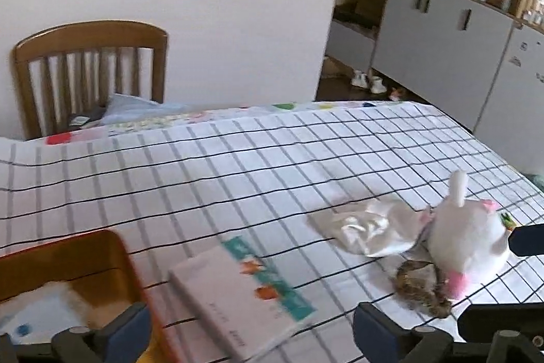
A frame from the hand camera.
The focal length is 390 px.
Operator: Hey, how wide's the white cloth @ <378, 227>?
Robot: That'd be about 0.107 m.
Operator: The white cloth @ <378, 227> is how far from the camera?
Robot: Roughly 0.412 m from the viewpoint.
